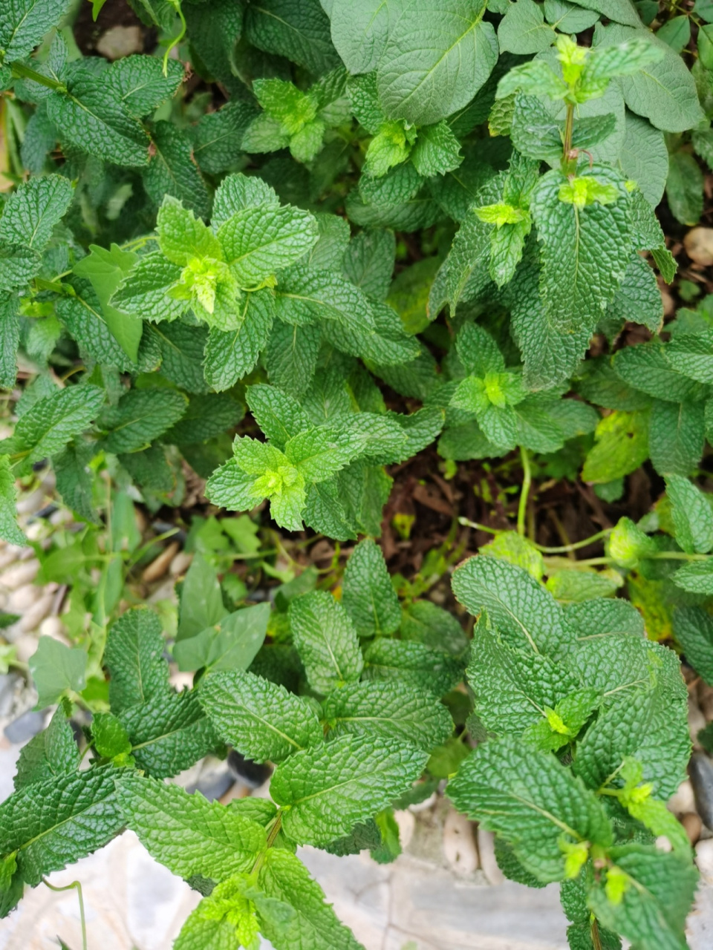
> Compare the depth of the green leaf seen at x=580, y=248 and the small stone seen at x=459, y=844. Which is farther?
small stone
> Quick one: depth of the midrib of leaf seen at x=447, y=53, in inches? Number only.
13.1
> If I'm looking through this camera, how far away is the plant stem seen at x=523, y=490, in inches? Number only.
17.2
